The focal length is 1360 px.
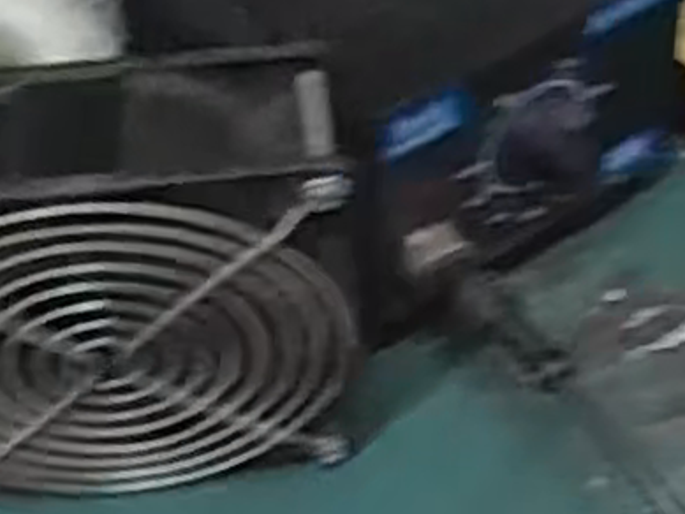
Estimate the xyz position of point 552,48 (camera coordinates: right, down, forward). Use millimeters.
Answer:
(56, -55, 360)

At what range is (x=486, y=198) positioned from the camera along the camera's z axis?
0.386 m

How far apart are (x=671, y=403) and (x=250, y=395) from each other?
0.127 m

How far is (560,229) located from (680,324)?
0.046 m

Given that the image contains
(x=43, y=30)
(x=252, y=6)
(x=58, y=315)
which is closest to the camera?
(x=58, y=315)

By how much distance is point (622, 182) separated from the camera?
0.422m

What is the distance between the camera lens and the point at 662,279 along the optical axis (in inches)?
16.43

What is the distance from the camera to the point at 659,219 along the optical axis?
0.429 m

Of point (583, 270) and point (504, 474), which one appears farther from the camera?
point (583, 270)

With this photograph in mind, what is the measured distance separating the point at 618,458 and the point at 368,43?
0.134 meters

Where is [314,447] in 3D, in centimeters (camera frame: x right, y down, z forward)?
(-0.8, 5.2, 37.1)

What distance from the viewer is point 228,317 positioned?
0.318 metres

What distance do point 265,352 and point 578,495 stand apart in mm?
102

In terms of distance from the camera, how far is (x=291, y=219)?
29.2 cm

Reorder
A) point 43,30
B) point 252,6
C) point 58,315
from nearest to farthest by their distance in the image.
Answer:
point 58,315
point 252,6
point 43,30

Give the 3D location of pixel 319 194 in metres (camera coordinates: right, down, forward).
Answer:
(-0.005, -0.013, 0.286)

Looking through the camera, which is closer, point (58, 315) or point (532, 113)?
point (58, 315)

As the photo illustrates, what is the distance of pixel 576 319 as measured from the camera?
40.5cm

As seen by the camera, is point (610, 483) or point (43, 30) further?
point (43, 30)

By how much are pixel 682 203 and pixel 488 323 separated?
4.26 inches

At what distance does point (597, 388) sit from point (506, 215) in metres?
0.057

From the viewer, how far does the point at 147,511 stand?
36.9cm

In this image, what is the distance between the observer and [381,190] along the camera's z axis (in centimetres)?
35.2
